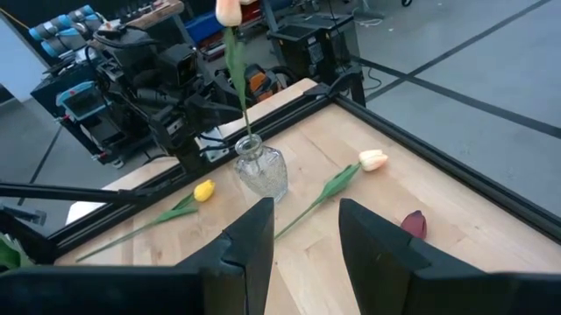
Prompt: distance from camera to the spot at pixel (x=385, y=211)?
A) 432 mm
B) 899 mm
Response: A

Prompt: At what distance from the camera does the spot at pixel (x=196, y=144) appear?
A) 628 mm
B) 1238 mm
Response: A

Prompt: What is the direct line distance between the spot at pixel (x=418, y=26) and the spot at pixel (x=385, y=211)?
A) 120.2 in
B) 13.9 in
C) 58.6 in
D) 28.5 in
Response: A

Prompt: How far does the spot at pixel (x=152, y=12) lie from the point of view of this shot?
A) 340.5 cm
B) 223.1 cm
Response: B

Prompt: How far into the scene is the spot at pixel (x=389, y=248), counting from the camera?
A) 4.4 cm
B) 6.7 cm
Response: B

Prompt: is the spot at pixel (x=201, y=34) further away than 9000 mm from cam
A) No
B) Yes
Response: A

